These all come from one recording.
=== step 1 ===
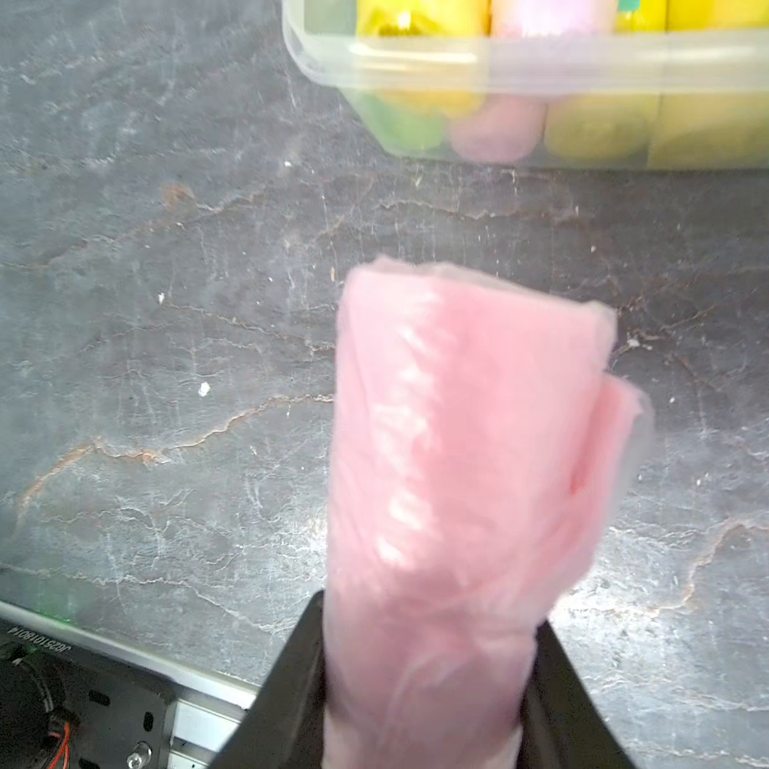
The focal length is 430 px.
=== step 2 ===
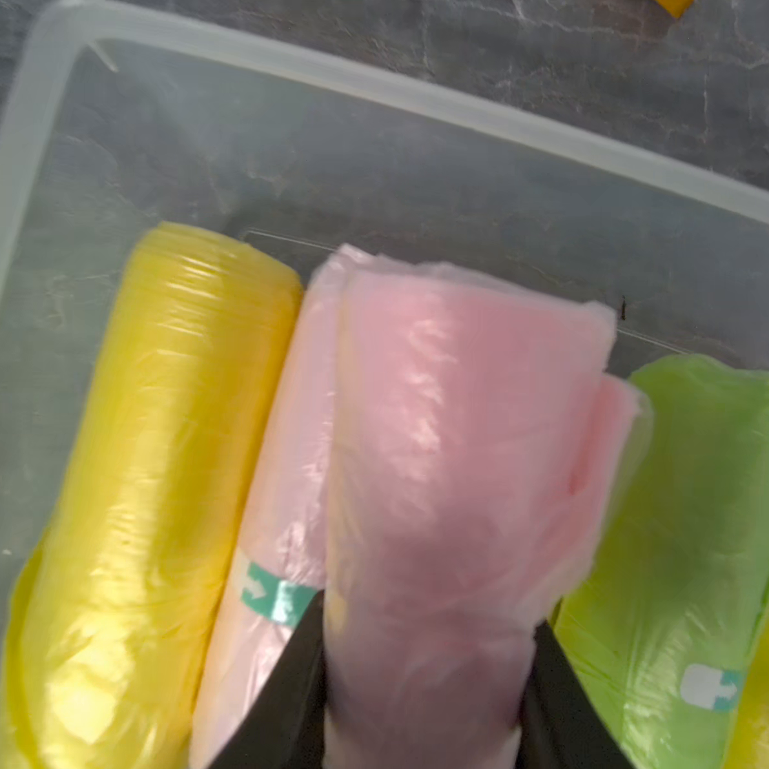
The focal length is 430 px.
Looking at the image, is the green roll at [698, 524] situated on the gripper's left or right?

Easy: right.

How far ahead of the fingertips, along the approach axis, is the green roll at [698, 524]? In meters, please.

0.02 m or so.

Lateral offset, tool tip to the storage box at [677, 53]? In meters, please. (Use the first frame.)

I'd say 0.08 m right.

